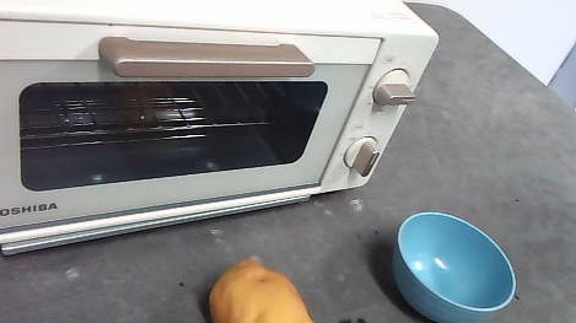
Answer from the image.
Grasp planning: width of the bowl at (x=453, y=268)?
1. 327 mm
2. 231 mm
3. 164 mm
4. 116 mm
4.
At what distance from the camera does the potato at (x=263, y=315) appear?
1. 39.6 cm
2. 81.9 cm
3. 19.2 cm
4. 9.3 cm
1.
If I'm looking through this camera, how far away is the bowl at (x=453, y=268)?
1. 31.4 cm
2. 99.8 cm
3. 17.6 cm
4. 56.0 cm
4.
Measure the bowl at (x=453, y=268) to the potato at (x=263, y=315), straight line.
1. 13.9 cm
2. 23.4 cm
2.
